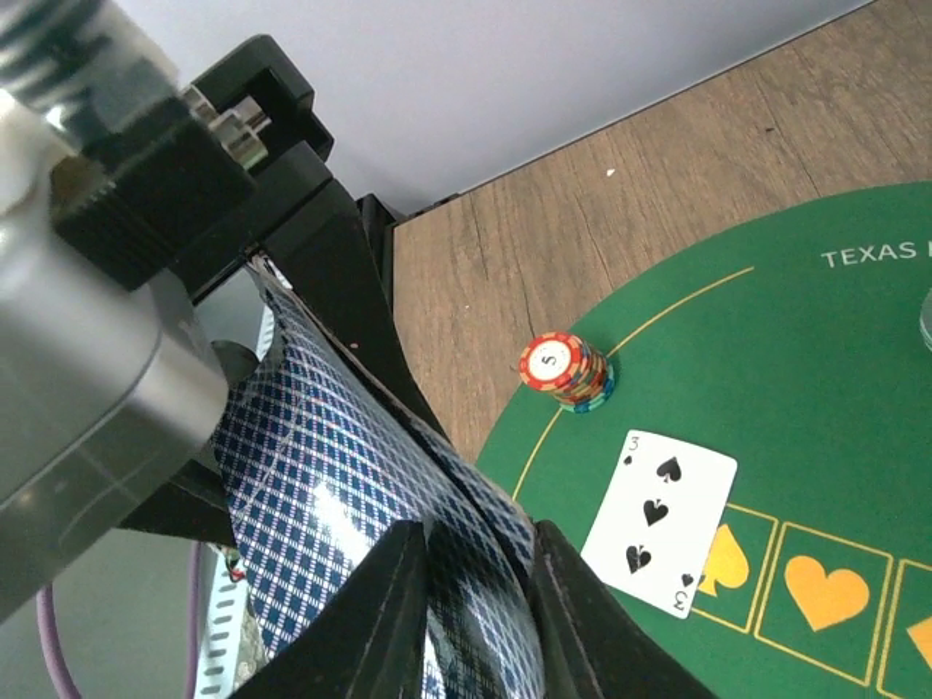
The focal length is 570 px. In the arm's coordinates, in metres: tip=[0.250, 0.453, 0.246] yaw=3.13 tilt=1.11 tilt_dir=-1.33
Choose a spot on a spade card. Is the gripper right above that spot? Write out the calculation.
Spade card: at (656, 524)
Going straight down, the gripper lands at: (472, 554)
Gap right in the image ≈ -0.001 m
Gap up in the image ≈ 0.071 m
Image right, in the arm's axes = (cos(yaw), sin(yaw)) = (cos(3.13), sin(3.13)) = (-1.000, 0.012)
Image up, in the arm's axes = (-sin(yaw), cos(yaw)) = (-0.012, -1.000)
Move = gap right × image right + gap up × image up = -0.001 × (-1.000, 0.012) + 0.071 × (-0.012, -1.000) = (0.000, -0.071) m
Goal = tip + move = (0.250, 0.453) + (0.000, -0.071) = (0.250, 0.382) m
Distance to move = √(0.000² + (-0.071)²) = 0.071 m
Lined up (within 0.02 m)? 0.071 ≥ 0.02, so no
